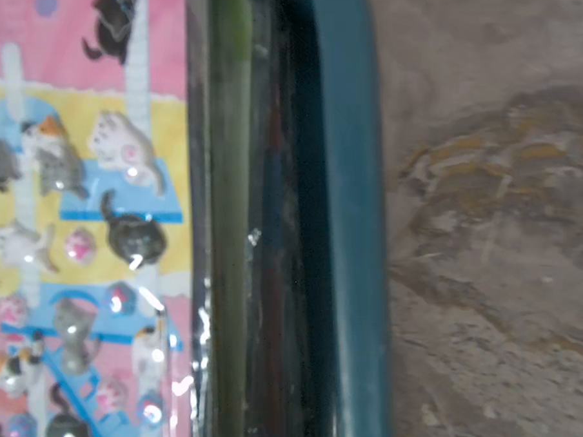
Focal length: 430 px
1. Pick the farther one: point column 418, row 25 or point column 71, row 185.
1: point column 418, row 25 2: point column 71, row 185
1: point column 418, row 25
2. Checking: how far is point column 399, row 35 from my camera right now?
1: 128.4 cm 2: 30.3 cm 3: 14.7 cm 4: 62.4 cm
3: 14.7 cm
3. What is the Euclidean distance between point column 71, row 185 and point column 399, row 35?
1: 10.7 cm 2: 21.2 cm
1: 10.7 cm
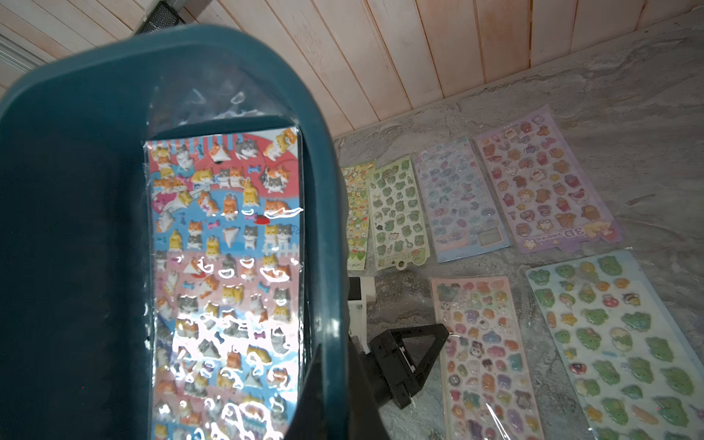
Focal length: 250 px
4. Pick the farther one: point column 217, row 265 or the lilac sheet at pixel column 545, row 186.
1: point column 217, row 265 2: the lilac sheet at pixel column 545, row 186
2: the lilac sheet at pixel column 545, row 186
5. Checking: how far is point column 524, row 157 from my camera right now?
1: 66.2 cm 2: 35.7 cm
2: 35.7 cm
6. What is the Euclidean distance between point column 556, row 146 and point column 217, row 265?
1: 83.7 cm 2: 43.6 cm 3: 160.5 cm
2: 43.6 cm
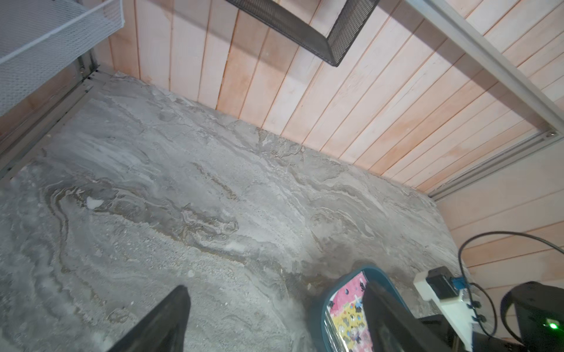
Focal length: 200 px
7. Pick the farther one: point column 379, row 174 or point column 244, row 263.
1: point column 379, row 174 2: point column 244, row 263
1: point column 379, row 174
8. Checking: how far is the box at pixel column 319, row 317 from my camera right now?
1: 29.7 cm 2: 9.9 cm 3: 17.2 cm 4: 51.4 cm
1: 29.7 cm
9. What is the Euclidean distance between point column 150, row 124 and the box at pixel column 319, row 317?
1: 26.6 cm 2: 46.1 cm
2: 46.1 cm
